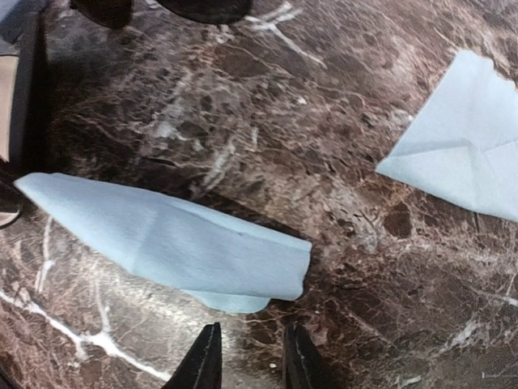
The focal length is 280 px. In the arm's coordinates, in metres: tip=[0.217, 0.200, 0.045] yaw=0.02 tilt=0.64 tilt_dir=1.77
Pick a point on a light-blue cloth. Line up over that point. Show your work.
Light-blue cloth: pixel (235, 263)
Going straight down, the gripper lands at: (261, 314)
Gap right in the picture ≈ -0.008 m
Gap up in the picture ≈ 0.027 m
Picture right, in the arm's axes = (cos(yaw), sin(yaw)) = (cos(0.02), sin(0.02)) = (1.000, 0.020)
Picture up, in the arm's axes = (-sin(yaw), cos(yaw)) = (-0.020, 1.000)
Move = gap right * picture right + gap up * picture up = -0.008 * (1.000, 0.020) + 0.027 * (-0.020, 1.000) = (-0.009, 0.027) m
Goal = tip + move = (0.217, 0.200) + (-0.009, 0.027) = (0.208, 0.227) m
Distance to move = sqrt((-0.009)^2 + 0.027^2) = 0.028 m
Lined up before the move (within 0.02 m)? 0.028 >= 0.02, so no
